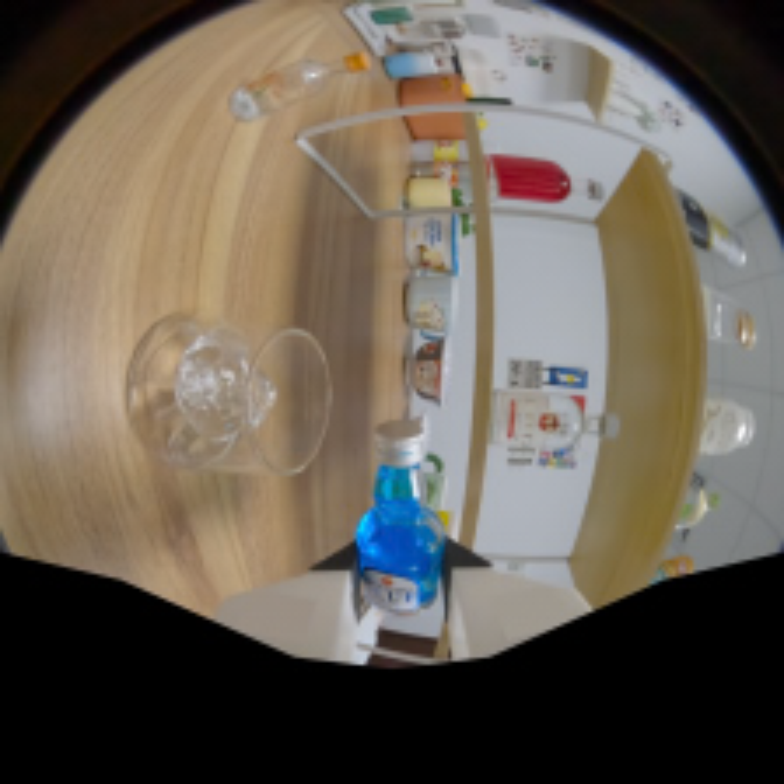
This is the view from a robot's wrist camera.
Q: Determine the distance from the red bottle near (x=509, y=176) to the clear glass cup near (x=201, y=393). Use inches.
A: 9.1
